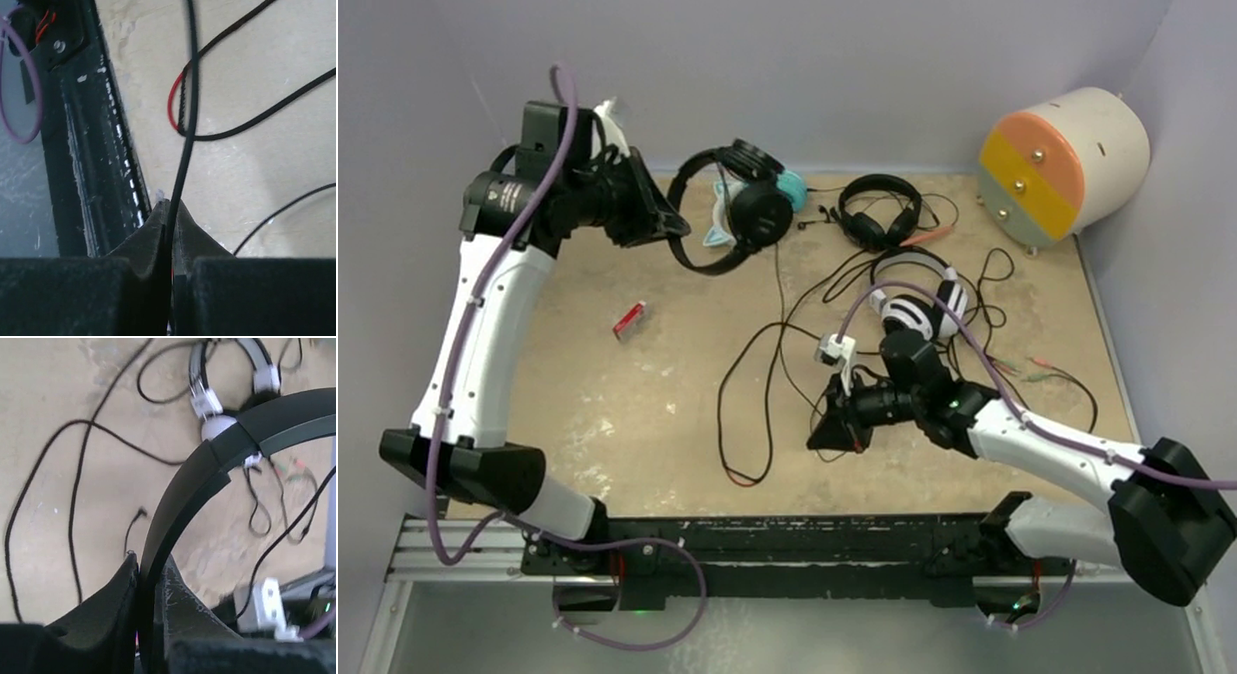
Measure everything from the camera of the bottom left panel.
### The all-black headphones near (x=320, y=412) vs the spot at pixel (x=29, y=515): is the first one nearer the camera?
Yes.

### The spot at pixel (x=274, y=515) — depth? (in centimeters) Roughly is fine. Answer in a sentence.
The spot at pixel (x=274, y=515) appears at a camera distance of 74 cm.

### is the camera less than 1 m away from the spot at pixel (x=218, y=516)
Yes.

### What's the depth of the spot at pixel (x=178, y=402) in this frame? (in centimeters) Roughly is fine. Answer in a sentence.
Looking through the camera, the spot at pixel (x=178, y=402) is about 55 cm away.

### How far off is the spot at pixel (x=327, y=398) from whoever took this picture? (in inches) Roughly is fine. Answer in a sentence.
From the viewpoint of this photo, the spot at pixel (x=327, y=398) is 4 in away.

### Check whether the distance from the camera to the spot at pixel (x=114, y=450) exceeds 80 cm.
No.

